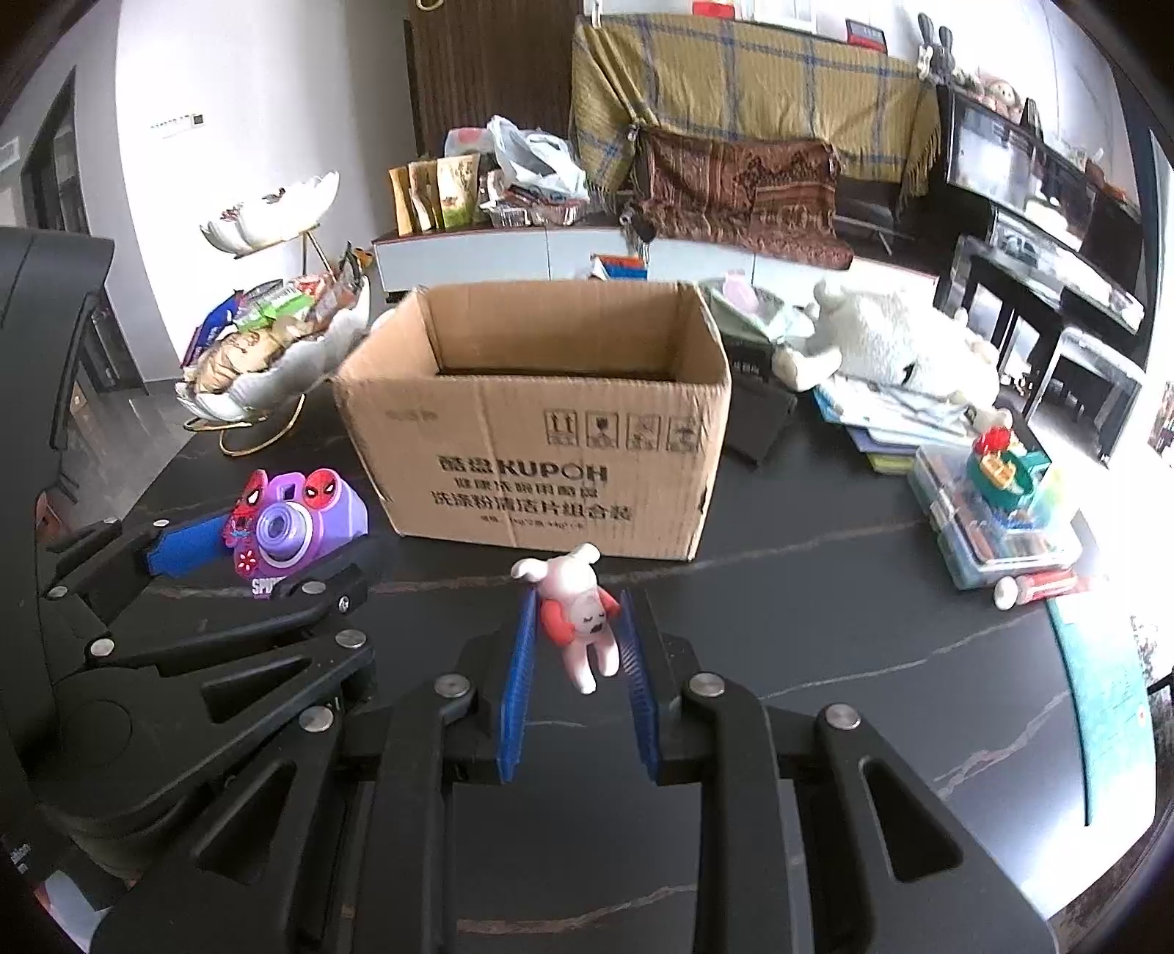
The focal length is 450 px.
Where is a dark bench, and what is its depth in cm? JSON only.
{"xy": [844, 624], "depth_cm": 26.6}
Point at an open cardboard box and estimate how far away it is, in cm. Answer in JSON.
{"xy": [544, 456], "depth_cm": 25.8}
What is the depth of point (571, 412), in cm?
23.3
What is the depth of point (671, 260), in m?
1.247
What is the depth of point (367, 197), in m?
2.578
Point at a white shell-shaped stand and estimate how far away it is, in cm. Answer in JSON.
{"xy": [257, 368], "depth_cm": 37.8}
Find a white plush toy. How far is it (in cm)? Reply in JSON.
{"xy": [896, 346], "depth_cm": 37.8}
